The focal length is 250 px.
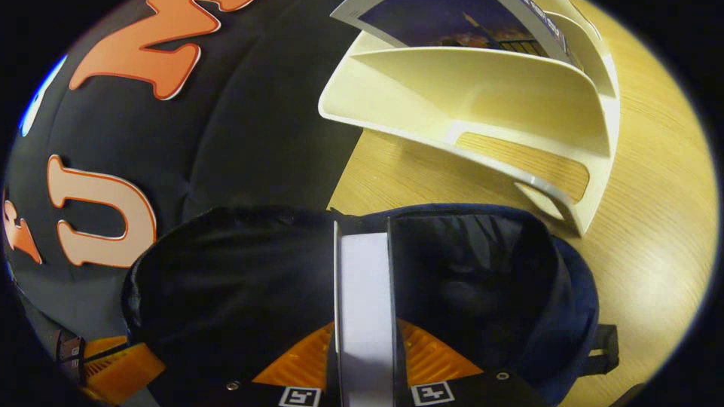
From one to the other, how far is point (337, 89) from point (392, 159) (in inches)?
7.40

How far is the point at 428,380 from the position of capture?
68 millimetres

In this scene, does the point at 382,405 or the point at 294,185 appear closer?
the point at 382,405

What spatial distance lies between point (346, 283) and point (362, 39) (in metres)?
0.275

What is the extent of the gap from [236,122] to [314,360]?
1.344 feet

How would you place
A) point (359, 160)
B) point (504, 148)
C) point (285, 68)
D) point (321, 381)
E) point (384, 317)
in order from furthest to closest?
point (359, 160) > point (285, 68) > point (504, 148) > point (384, 317) > point (321, 381)

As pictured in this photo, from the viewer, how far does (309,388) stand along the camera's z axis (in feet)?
0.199

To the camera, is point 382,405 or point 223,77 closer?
point 382,405

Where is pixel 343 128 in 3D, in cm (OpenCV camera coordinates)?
(-3.5, -17.1, 46.4)

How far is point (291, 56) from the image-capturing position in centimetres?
33.8

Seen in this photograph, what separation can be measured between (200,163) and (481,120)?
0.454 meters

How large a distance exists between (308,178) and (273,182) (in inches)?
2.83

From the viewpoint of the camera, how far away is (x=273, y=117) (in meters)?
0.386

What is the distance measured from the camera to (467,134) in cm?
29.2

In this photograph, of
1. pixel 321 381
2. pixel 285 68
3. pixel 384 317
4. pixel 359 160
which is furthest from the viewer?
pixel 359 160

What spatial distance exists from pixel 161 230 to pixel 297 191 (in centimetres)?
29.8

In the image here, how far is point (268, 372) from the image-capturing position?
72 mm

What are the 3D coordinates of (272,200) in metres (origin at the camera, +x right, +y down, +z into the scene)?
(-0.183, -0.010, 0.472)

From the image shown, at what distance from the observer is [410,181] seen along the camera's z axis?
0.349m

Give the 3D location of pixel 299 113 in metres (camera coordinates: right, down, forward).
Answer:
(-0.112, -0.188, 0.405)

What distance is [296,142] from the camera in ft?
1.418

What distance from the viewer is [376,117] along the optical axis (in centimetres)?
25.5
